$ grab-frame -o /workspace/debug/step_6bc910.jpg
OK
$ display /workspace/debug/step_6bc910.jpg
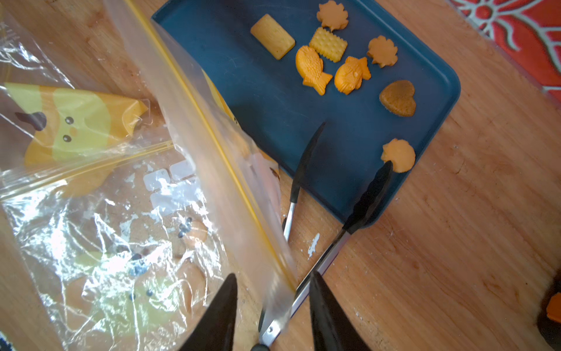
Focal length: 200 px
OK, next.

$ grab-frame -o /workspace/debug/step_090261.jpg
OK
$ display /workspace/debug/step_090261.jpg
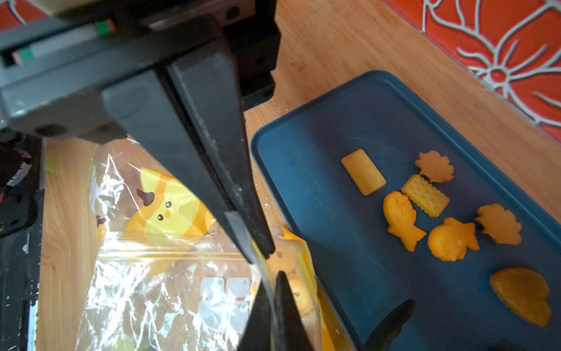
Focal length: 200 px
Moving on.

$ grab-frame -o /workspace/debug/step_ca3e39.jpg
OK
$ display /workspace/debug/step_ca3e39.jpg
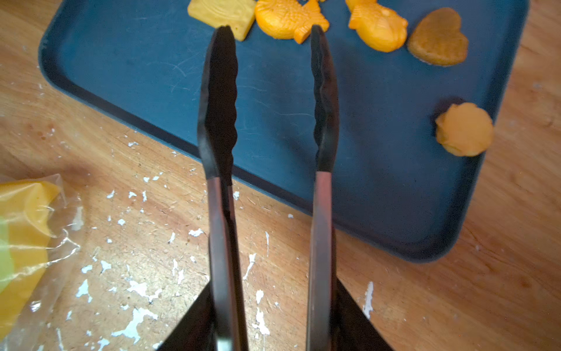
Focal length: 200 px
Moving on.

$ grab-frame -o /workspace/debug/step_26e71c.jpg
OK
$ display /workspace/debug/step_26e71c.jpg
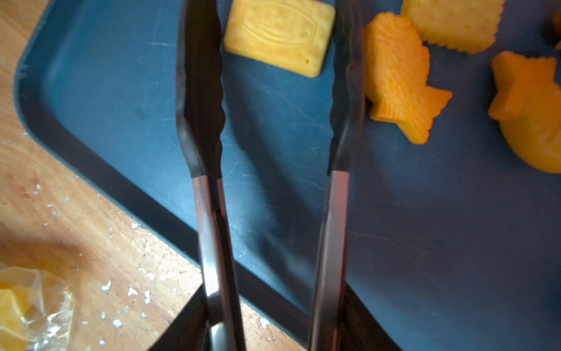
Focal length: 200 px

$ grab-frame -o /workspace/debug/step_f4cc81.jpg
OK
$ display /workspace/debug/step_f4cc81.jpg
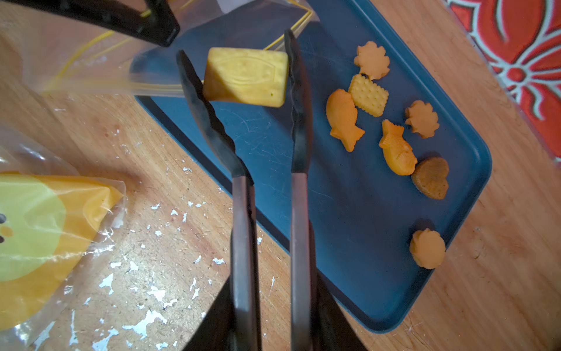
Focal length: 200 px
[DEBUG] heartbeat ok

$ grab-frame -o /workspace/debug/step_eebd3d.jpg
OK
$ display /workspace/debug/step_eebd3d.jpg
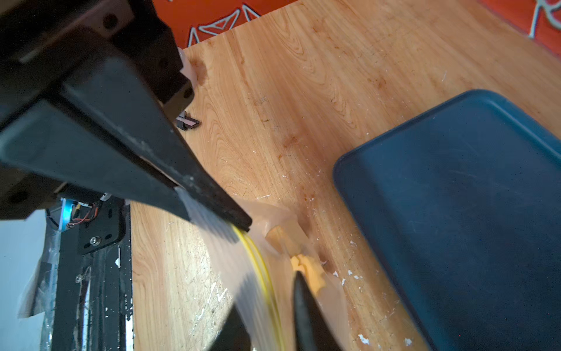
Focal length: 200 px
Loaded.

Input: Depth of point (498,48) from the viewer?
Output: About 32.6 cm
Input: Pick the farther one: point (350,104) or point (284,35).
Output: Point (284,35)
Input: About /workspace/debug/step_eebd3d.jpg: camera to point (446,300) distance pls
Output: About 21.5 cm
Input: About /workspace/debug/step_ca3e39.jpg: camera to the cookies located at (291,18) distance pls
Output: About 17.0 cm
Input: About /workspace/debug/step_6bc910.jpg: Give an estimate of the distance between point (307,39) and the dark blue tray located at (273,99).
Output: About 10.0 cm
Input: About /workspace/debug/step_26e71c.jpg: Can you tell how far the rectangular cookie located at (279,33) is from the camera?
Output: About 10.5 cm
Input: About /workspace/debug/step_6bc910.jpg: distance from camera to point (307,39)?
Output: About 28.2 cm
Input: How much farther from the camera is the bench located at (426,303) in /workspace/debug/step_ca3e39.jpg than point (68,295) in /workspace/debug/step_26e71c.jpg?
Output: 3.3 cm
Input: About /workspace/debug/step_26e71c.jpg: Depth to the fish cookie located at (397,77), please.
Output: About 9.9 cm
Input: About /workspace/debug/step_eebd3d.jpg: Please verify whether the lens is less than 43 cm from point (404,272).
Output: Yes
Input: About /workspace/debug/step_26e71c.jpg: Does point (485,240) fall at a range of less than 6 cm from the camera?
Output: No
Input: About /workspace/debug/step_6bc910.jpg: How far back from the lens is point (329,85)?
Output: About 27.5 cm
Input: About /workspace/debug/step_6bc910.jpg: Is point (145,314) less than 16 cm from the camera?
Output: No
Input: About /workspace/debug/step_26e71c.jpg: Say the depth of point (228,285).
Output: About 7.0 cm
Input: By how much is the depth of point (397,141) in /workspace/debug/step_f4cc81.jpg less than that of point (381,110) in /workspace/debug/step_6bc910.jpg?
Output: 4.6 cm
